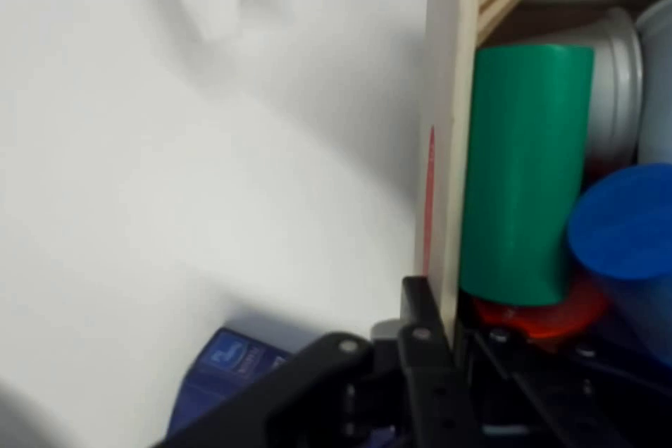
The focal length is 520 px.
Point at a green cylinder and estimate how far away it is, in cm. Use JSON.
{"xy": [531, 78], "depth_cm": 12.3}
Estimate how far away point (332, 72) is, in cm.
19.5
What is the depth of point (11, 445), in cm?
26.9
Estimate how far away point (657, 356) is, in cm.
12.4
